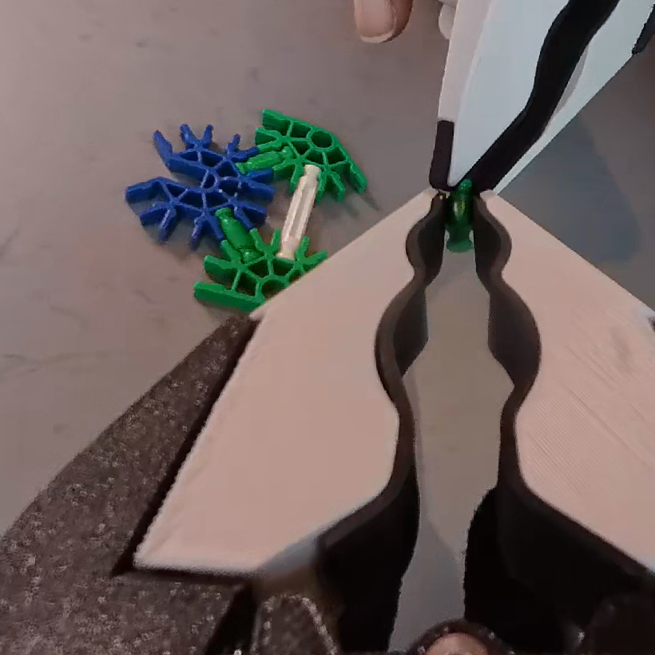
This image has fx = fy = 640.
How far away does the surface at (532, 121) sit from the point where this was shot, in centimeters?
Roughly 14.4 cm.
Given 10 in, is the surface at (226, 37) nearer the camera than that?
Yes
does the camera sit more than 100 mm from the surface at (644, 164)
Yes
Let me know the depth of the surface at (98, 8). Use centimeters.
Looks like 20.7 cm.
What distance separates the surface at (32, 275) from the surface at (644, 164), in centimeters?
Straight line: 20.7 cm.
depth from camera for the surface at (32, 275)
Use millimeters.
172 mm, roughly.
